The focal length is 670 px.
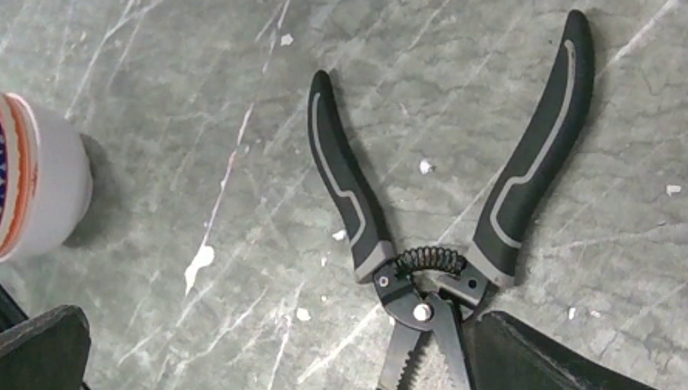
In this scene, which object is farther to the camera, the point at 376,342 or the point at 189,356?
the point at 189,356

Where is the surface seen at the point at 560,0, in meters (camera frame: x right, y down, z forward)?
(0.083, -0.074, 0.267)

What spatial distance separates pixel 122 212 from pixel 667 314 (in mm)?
323

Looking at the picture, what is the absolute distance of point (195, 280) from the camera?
1.242 feet

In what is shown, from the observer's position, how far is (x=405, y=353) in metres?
0.28

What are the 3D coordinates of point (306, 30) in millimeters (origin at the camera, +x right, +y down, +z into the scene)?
(-20, -83, 347)

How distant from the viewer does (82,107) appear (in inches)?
18.61

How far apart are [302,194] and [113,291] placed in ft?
0.56

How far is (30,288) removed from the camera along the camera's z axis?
19.47 inches

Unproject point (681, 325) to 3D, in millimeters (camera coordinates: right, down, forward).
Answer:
(112, 44, 227)

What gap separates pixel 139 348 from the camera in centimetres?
40.3

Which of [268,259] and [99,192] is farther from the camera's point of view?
[99,192]

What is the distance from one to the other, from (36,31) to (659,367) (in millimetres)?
499

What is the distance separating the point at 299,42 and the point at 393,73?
0.06m

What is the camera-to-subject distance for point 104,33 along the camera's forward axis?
1.524 feet

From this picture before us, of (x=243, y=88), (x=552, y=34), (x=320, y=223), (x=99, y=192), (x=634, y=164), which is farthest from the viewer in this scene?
(x=99, y=192)

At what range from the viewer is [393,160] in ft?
1.00

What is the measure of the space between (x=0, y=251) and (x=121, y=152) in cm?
9.8

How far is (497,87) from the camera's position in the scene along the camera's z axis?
0.915 ft

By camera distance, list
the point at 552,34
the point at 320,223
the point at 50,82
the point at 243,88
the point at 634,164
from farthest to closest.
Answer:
the point at 50,82
the point at 243,88
the point at 320,223
the point at 552,34
the point at 634,164

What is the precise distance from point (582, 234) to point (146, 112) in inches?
11.19

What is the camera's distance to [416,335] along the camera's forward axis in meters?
0.28

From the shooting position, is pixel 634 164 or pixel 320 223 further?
pixel 320 223
